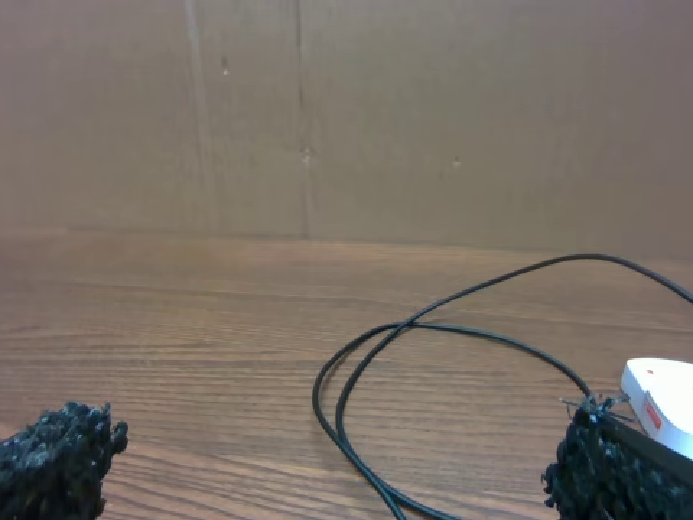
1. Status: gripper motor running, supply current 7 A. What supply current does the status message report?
The reported supply current is 7 A.
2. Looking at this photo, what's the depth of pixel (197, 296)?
About 0.513m
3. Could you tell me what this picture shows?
A thin black cable lies looped on a brown wooden surface in front of a plain brown panel, with a white object at the right and two dark, rough-textured gripper tips at the lower corners.
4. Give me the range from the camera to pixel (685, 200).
About 0.552m
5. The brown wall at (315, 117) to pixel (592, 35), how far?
About 0.322m
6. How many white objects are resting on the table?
There is one white object on the table.
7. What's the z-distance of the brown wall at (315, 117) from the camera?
About 0.588m
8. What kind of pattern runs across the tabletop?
Wood grain streaks
